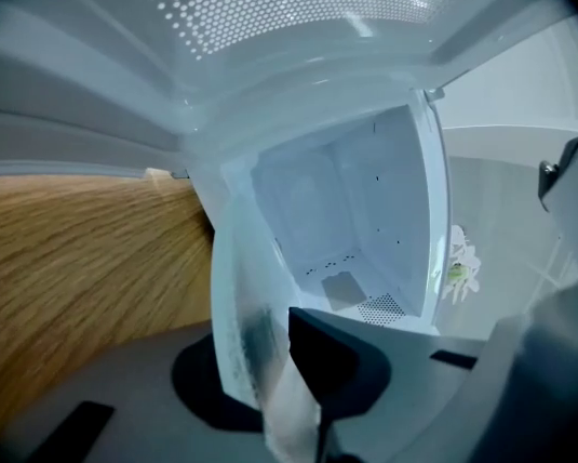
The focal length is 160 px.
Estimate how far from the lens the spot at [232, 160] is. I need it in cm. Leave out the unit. 12
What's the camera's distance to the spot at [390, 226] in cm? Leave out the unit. 25
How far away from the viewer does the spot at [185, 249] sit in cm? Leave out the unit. 11
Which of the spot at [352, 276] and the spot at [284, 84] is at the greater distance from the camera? spot at [352, 276]
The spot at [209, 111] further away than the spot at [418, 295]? nope
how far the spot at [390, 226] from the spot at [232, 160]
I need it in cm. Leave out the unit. 26
